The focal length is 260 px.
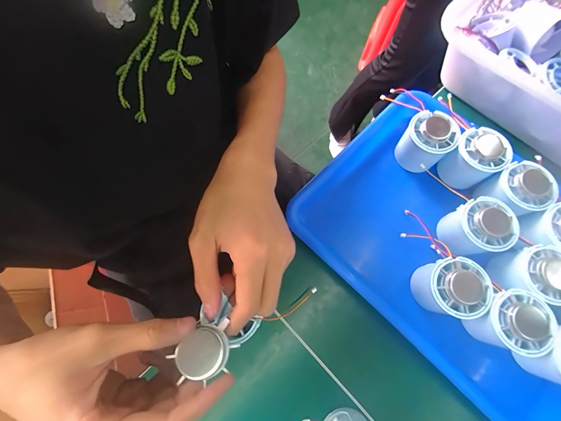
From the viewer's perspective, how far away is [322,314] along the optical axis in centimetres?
29.0

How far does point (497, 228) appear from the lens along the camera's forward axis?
0.825 ft

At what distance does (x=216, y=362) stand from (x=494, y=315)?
0.799 ft

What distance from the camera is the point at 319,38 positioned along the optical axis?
55.42 inches

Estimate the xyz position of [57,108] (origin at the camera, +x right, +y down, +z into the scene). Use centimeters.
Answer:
(-21.0, -9.6, 25.4)

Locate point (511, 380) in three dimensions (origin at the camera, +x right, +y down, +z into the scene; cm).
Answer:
(23.0, 16.9, 25.1)

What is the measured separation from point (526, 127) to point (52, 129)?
51.3cm

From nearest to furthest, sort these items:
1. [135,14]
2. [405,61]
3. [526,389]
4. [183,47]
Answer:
[135,14]
[183,47]
[526,389]
[405,61]

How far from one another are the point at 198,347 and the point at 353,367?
0.185m

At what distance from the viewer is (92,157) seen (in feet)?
0.895

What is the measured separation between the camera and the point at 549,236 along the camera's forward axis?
0.823 feet

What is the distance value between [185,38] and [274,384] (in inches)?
12.65

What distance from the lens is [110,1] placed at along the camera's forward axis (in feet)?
0.479

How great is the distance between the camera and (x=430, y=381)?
272 millimetres

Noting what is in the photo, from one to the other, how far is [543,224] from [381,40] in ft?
3.672

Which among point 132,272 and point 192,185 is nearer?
point 192,185

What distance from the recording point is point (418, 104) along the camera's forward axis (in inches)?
12.64

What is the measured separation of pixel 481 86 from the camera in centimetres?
31.2

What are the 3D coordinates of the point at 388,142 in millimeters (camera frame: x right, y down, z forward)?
(142, -89, 339)

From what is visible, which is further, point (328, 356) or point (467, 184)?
point (467, 184)

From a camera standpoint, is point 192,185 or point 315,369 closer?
point 315,369

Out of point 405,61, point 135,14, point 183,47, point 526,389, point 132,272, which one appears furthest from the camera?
point 405,61

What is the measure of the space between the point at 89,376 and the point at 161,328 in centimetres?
4.0
